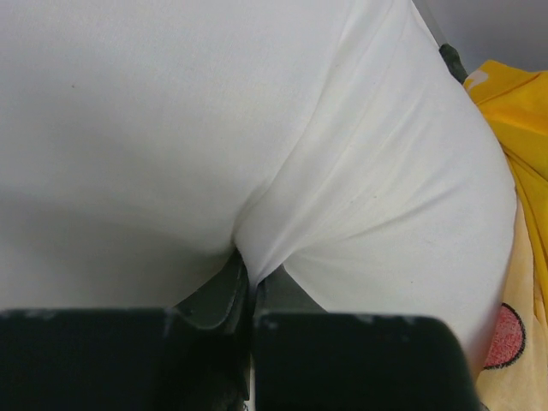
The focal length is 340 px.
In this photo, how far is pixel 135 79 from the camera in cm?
10.9

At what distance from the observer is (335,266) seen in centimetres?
14.6

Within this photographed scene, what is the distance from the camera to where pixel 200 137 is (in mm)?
118

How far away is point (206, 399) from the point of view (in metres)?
0.053

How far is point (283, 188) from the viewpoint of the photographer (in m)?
0.126

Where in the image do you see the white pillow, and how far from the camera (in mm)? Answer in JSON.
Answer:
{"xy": [282, 171], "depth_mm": 127}

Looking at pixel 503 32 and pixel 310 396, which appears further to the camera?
pixel 503 32

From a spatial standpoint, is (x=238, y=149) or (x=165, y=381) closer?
(x=165, y=381)

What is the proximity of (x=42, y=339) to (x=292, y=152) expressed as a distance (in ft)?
0.346

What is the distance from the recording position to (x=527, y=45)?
43.6 cm

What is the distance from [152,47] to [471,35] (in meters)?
0.509

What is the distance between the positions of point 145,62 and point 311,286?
0.105m

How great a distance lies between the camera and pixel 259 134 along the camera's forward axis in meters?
0.123

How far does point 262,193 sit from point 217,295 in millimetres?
51

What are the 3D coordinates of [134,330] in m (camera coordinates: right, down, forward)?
(-0.013, 0.011, 0.032)

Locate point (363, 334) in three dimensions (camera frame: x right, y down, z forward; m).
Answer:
(0.009, 0.012, 0.032)

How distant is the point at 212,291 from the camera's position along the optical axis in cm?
8.9

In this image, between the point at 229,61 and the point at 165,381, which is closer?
the point at 165,381
